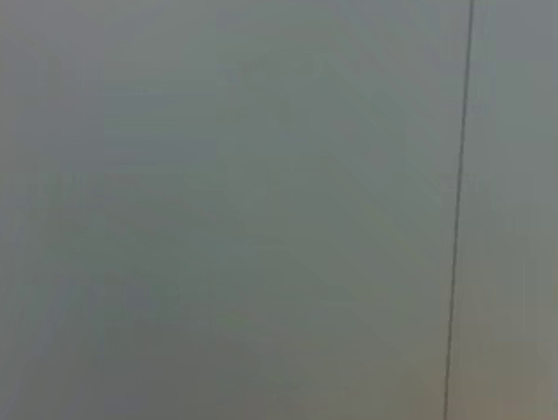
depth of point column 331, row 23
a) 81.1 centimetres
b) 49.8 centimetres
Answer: b
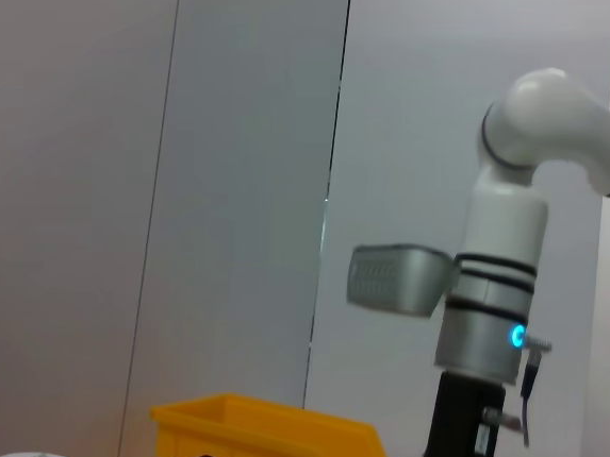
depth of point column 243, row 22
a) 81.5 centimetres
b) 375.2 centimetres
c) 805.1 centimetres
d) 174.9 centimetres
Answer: a
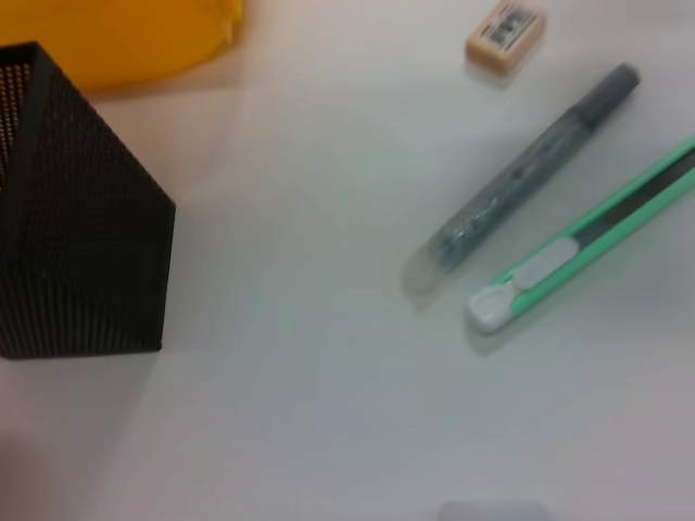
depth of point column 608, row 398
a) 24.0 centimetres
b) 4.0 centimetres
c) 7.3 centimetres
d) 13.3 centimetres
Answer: a
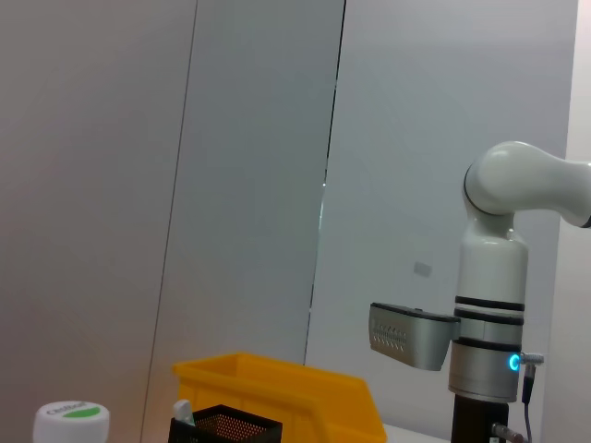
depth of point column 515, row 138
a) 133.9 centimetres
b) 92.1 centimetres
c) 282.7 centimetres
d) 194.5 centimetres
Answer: b
